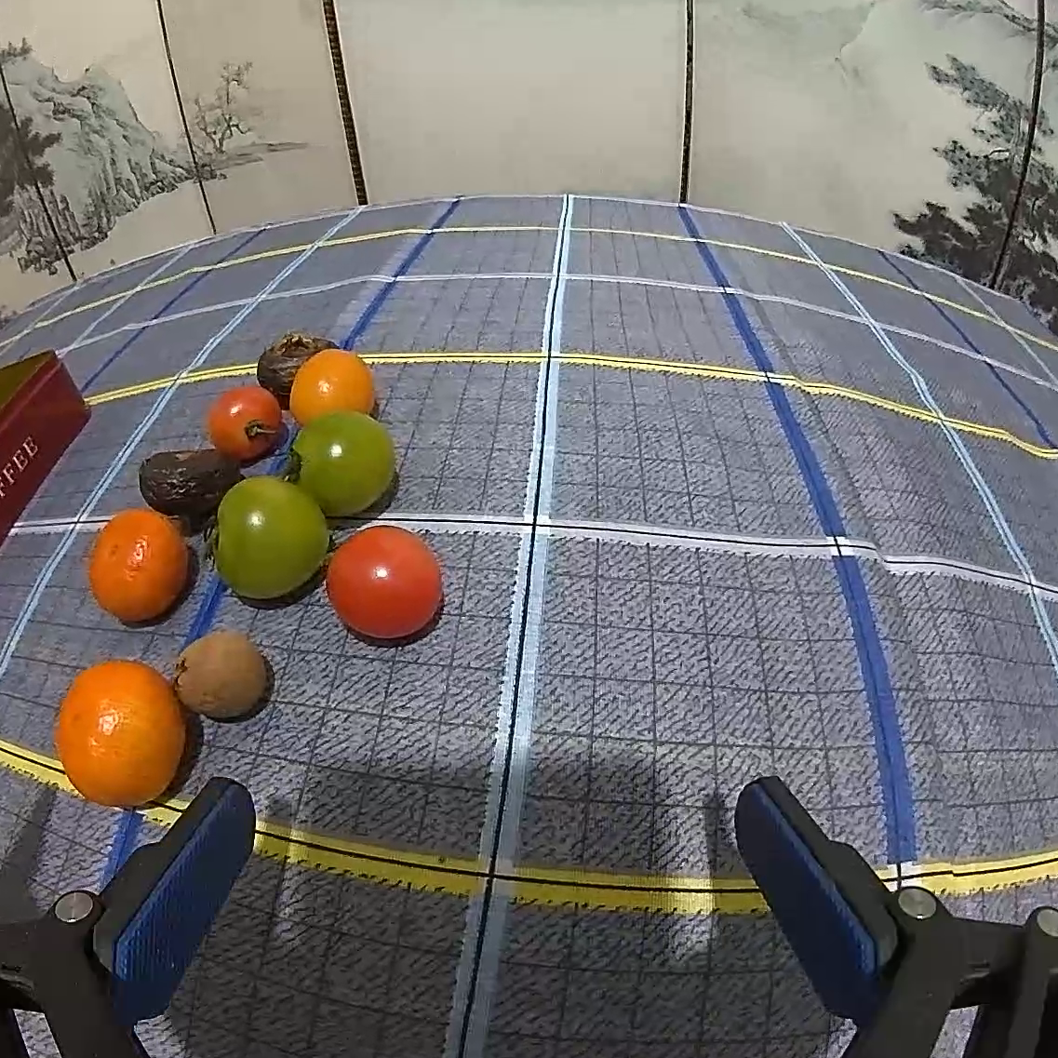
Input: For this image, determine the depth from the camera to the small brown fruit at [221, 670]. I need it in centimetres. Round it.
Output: Close to 14 centimetres.
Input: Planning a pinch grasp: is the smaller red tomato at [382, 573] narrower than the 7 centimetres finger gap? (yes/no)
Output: yes
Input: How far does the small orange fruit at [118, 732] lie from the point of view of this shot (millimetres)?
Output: The camera is 118 millimetres from the small orange fruit at [118, 732].
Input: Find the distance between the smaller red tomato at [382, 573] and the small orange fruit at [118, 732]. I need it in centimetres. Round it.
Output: The distance is about 8 centimetres.
